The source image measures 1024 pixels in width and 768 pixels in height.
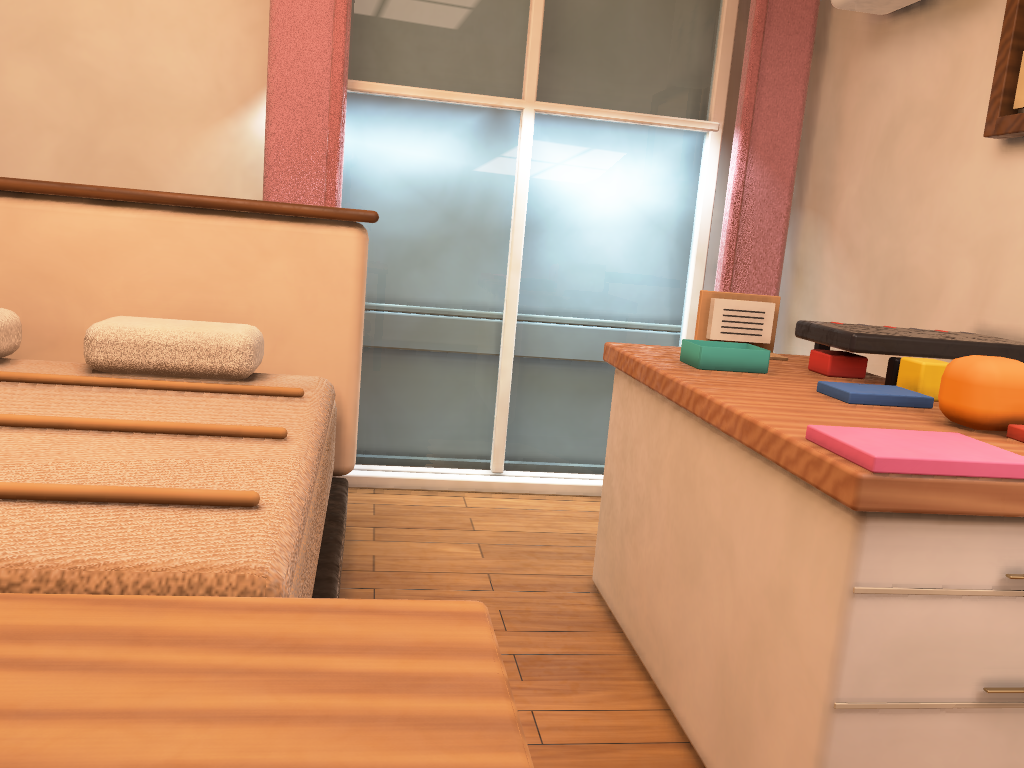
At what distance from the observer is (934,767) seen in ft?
4.520

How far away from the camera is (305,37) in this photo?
300.5 centimetres

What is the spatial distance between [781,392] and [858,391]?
158 mm

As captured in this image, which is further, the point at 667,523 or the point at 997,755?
the point at 667,523

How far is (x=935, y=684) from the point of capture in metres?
1.349

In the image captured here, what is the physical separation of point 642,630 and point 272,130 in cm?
211.6

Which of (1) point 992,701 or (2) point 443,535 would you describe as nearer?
(1) point 992,701

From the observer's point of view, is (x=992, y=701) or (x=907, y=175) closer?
(x=992, y=701)

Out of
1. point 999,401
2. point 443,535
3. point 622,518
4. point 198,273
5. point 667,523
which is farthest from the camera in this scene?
point 443,535

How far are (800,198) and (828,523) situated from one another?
2.475 metres

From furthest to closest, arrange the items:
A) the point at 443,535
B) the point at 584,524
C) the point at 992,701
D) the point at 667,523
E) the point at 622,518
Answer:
1. the point at 584,524
2. the point at 443,535
3. the point at 622,518
4. the point at 667,523
5. the point at 992,701

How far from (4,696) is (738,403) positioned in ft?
4.669

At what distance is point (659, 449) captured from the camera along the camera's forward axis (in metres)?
2.142

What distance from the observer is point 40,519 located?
1.260 m

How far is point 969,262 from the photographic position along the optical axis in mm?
2500

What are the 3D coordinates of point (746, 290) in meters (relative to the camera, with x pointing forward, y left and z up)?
(3.427, -0.937, 0.374)

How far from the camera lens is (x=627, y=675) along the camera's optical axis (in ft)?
7.002

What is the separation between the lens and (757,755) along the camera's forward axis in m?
1.541

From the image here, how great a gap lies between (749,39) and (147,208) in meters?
2.274

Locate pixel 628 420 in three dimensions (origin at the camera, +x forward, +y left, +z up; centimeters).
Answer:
(240.7, -32.7, -10.2)

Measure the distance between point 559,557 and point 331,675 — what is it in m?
2.361

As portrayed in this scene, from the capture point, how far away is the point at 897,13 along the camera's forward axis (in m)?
2.925

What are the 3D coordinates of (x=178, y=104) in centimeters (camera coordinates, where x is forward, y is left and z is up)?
(327.4, 127.3, 106.7)
